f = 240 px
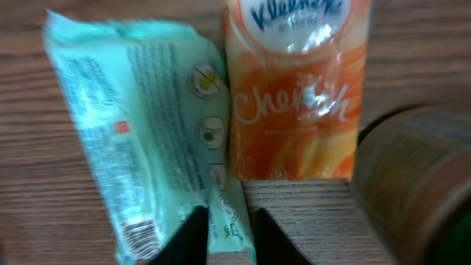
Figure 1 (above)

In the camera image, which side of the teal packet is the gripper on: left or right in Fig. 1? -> right
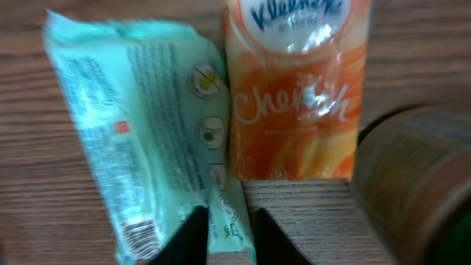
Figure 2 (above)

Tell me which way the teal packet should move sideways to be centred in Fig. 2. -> right
